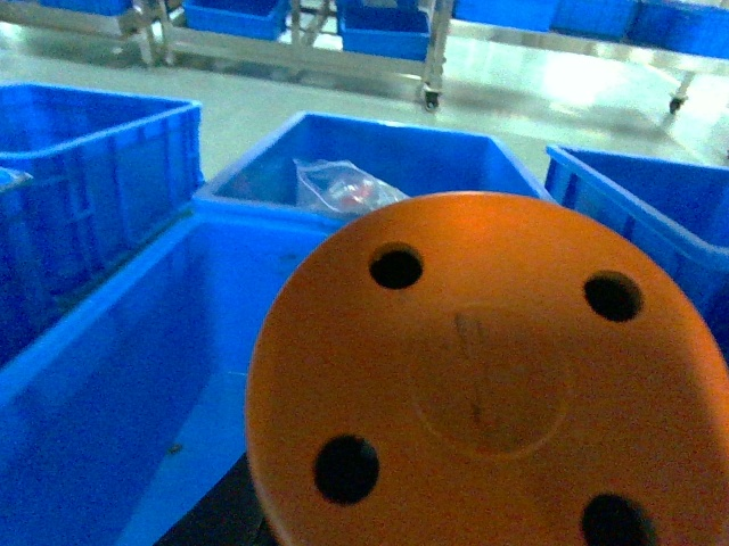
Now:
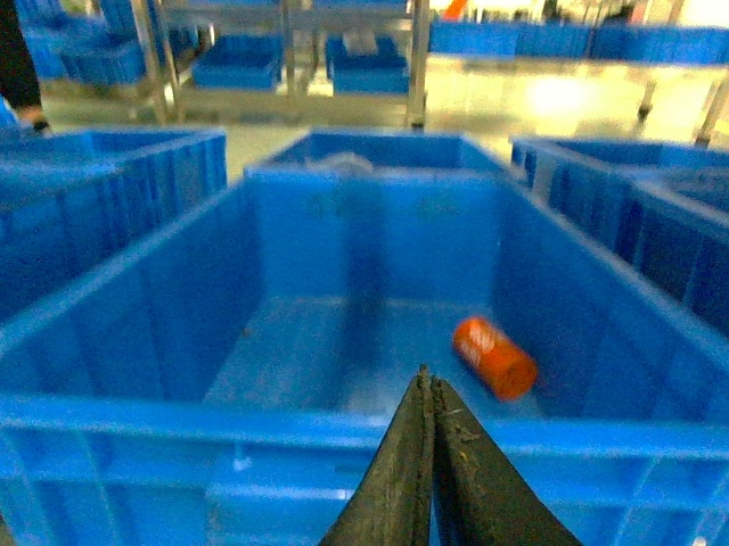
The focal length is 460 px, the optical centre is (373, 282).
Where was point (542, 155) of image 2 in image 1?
[592, 180]
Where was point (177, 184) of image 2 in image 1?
[122, 179]
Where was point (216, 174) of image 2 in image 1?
[185, 162]
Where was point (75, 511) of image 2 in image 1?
out of view
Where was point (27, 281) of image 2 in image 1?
out of view
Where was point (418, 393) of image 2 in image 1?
on the gripper
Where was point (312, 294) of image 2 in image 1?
hidden
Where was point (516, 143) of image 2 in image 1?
[556, 158]
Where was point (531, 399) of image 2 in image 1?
out of view
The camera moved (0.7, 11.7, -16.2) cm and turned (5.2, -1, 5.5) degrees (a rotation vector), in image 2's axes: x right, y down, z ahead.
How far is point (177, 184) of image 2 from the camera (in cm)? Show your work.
Same point in image 1: (122, 179)
Lens distortion: small
Corrected for the turn = (122, 179) rotated by (-5.2, 1, -5.5) degrees = (129, 246)
Disparity in y = 246 - 184 = 62 px
Pixels from centre = 246 - 282 = -36 px
Depth = (focal length * move down - pixels from centre * move ahead) / disparity = (460 * 11.7 - (-36) * (-16.2)) / 62 = (5382 - 583.2) / 62 = 4798.8 / 62 = 77.4 cm
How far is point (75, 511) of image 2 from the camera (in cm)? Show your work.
Same point in image 1: out of view, so can't triangulate
Depth by eye ~ 17.8 cm
